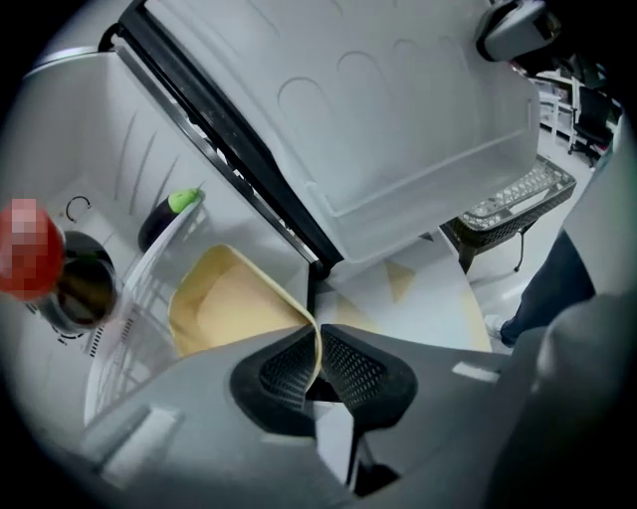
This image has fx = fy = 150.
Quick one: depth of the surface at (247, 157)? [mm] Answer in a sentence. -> Measured from the camera, the surface at (247, 157) is 116mm away.
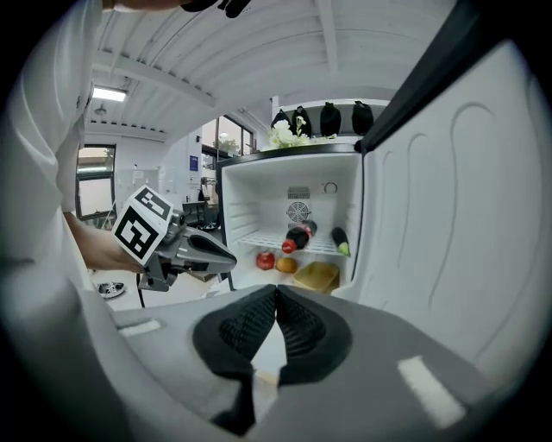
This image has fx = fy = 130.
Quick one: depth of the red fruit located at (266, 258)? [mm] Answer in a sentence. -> Measured from the camera, the red fruit located at (266, 258) is 538mm away.
